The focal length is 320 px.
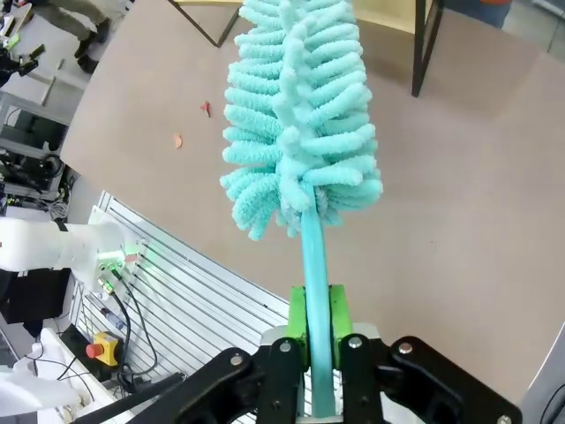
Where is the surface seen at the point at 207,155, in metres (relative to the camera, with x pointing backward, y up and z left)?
(-0.564, 0.116, 0.123)

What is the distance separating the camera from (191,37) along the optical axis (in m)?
0.616

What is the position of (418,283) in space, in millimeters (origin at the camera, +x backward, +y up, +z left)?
(-421, -90, -203)

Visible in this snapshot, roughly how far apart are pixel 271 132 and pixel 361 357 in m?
0.100

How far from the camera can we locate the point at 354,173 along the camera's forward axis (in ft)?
0.410

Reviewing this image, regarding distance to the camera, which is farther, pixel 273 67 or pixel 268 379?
pixel 273 67

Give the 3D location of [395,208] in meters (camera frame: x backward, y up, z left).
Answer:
(-0.442, 0.017, -0.172)

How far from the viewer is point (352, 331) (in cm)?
11.6

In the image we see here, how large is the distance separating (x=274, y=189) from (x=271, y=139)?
24mm

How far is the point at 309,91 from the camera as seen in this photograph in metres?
0.131

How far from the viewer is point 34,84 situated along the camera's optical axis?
2011mm

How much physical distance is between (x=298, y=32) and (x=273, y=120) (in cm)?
4.4

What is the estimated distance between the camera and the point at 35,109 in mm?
1523

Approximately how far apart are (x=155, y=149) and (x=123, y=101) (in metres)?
0.189

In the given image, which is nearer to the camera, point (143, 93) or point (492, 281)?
point (492, 281)

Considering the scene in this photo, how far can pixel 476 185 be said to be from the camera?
40.0 cm

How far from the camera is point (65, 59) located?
6.685ft

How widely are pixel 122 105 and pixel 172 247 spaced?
1.184 feet

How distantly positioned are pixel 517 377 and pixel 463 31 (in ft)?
1.849

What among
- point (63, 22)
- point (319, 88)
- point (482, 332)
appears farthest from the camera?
point (63, 22)

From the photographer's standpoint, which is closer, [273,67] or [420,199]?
[273,67]

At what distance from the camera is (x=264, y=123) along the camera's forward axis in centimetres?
14.1

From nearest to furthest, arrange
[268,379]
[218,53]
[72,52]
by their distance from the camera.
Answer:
[268,379] < [218,53] < [72,52]
